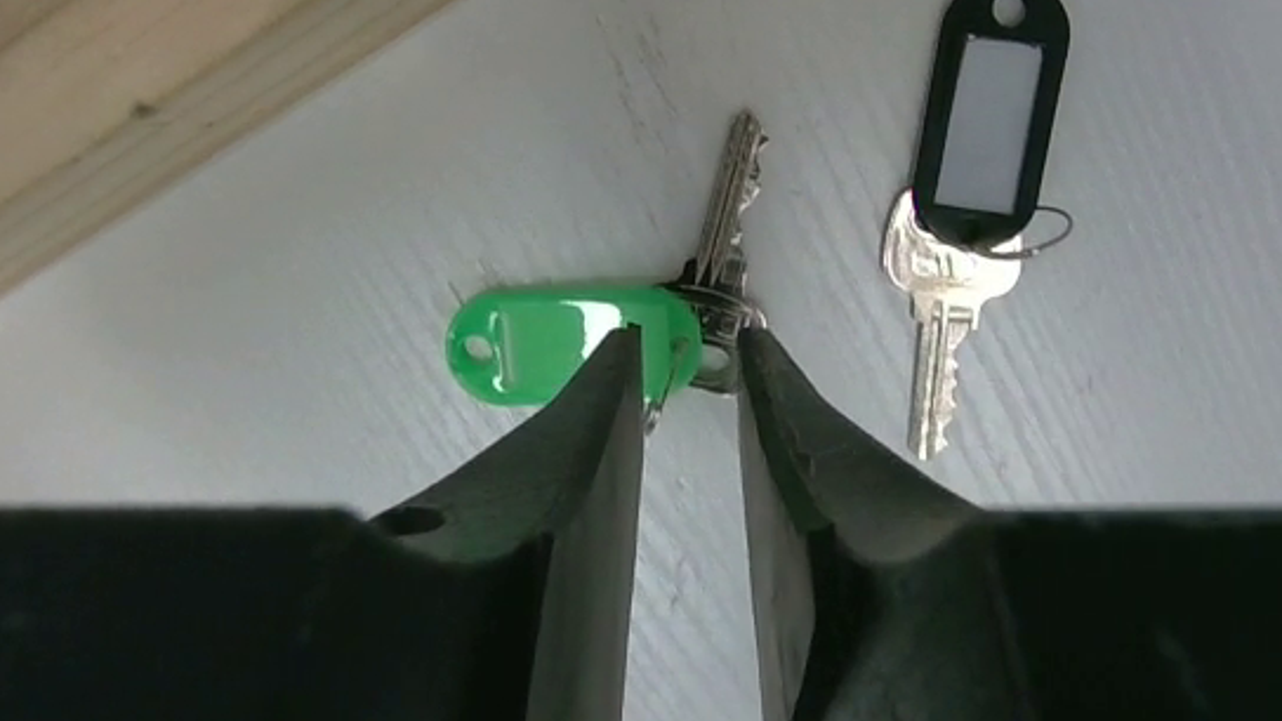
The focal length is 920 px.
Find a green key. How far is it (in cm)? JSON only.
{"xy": [517, 342], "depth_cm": 17.5}
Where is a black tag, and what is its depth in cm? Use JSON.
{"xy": [1002, 38], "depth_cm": 16.2}
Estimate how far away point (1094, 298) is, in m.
0.17
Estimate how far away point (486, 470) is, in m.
0.09
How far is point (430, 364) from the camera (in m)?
0.18
